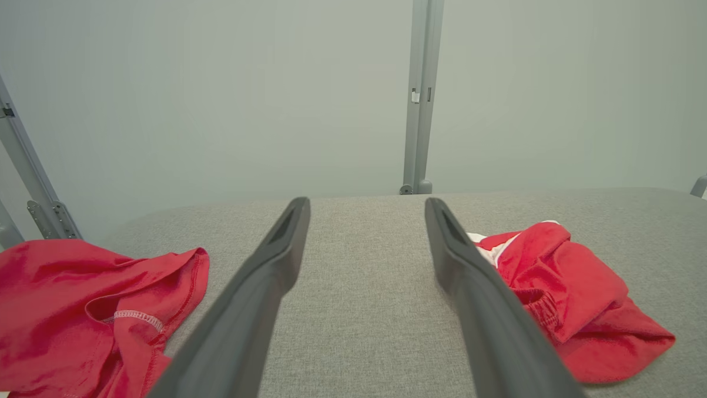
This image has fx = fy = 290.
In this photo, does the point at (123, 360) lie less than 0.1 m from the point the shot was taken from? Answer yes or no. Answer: no
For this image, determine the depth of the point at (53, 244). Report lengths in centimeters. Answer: roughly 30.4 cm
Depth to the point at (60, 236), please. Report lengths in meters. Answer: roughly 0.817 m
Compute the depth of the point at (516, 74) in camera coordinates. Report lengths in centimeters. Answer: roughly 69.3 cm
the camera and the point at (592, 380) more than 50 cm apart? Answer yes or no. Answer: no
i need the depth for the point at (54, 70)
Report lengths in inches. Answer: roughly 24.9 in
